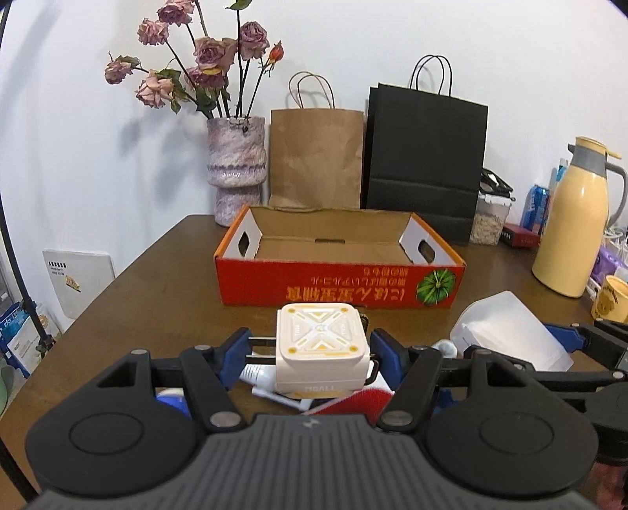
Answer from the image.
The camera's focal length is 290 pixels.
A string stretched from the brown paper bag at (316, 157) to the wooden table at (157, 298) would measure 420 millimetres.
Measured in 3D, the distance from the spot at pixel (213, 296) to the red brush at (349, 404) is 250 millimetres.
In camera coordinates, the red cardboard box at (338, 288) has a depth of 362 millimetres.
Of the red brush at (349, 404) and the cream square plug adapter at (321, 342), the lower depth value goes to the cream square plug adapter.
The range from the camera to the spot at pixel (289, 311) is 142 millimetres.
The black paper bag at (426, 165) lies at roughly 547 millimetres from the camera.
The vector from the cream square plug adapter at (321, 342) to the food jar at (493, 220) has a length of 648 millimetres.
